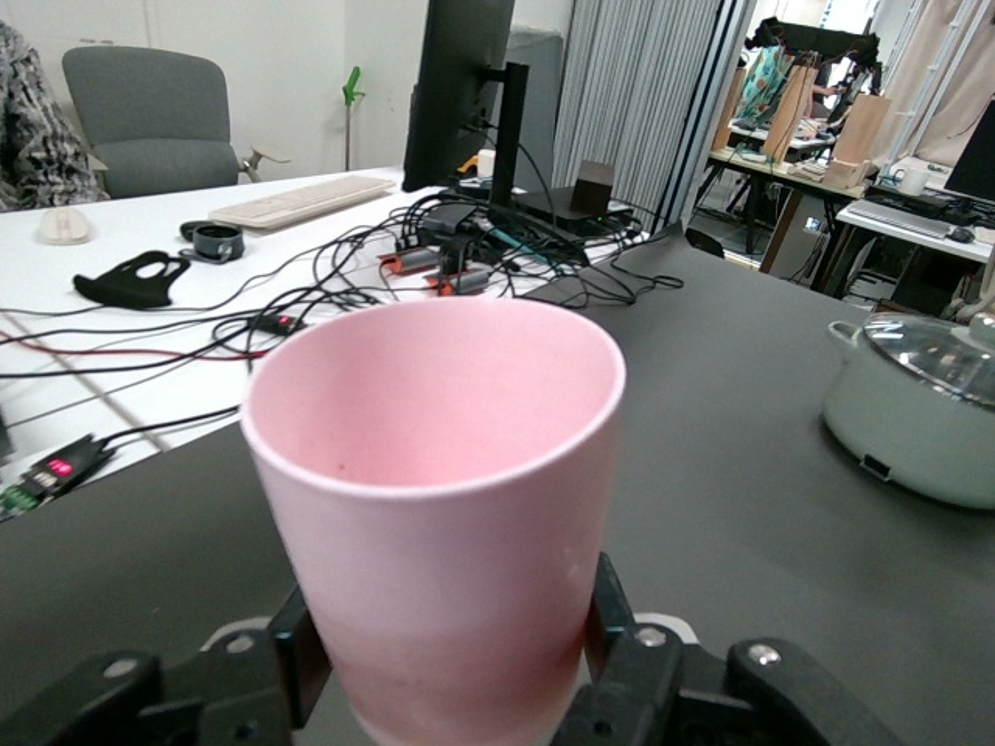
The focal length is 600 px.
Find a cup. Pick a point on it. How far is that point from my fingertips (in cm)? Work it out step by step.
Where the fingertips would meet: at (464, 607), depth ≈ 16.4 cm
Cup: at (432, 439), depth ≈ 15.0 cm
Forward = object depth - fingertip depth = 15.0 - 16.4 = -1.4 cm
Right of the fingertips ≈ -0.7 cm
Down from the fingertips ≈ -4.7 cm
Straight-line distance = √(forward² + right² + down²) = √((-1.4)² + (-0.7)² + (-4.7)²) = 5.0 cm
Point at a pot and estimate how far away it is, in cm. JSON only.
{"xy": [910, 400], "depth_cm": 64.2}
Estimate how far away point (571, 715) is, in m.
0.086
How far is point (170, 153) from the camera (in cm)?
180.3
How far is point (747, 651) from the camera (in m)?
0.109
